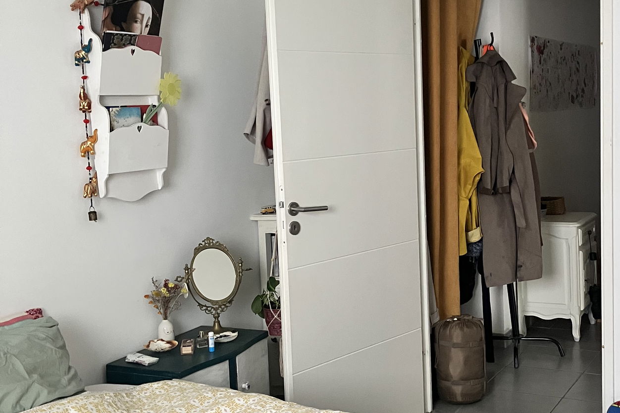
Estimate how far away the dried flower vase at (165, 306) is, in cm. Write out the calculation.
Endpoints: (178, 275), (159, 340)
Actual span: about 24.8 cm
Span in pixels = sqrt((178 - 159)^2 + (340 - 275)^2) = 68 px
Focal length: about 860 px
Distance from the camera = focal length * actual span / span in pixels = 860 * 24.8 / 68 = 313.6 cm
